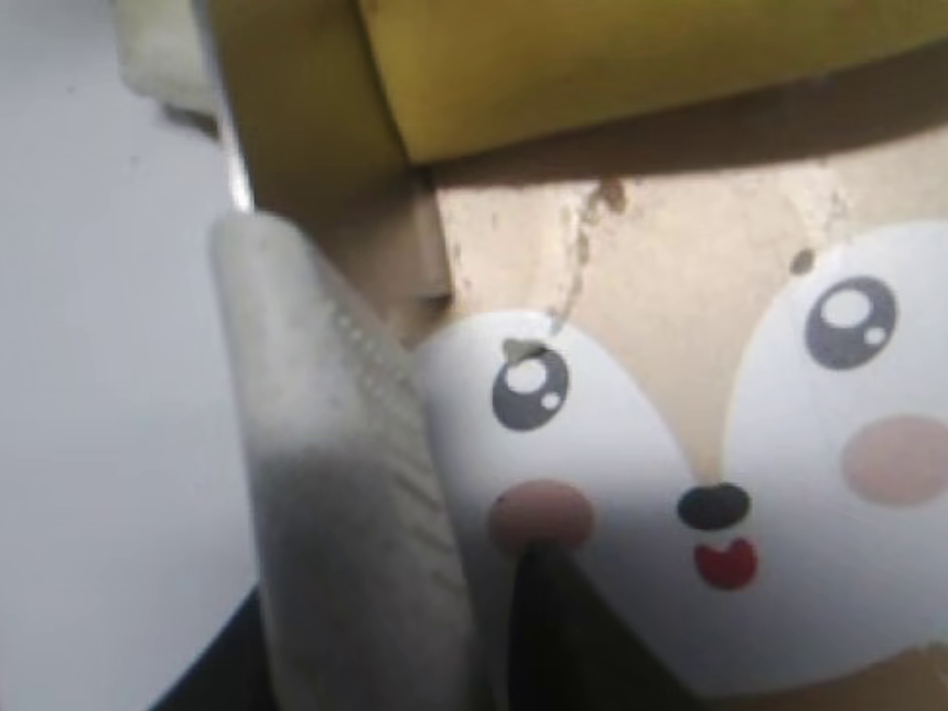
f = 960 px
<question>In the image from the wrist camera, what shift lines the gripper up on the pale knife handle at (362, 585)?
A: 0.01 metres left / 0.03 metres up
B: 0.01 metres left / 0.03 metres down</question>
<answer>A</answer>
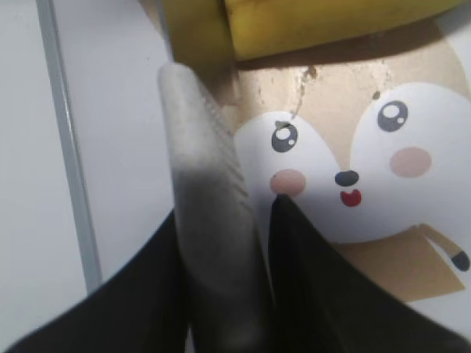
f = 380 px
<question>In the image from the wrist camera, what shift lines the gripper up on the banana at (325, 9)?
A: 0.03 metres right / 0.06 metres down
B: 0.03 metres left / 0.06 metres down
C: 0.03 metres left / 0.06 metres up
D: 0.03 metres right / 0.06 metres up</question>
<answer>D</answer>
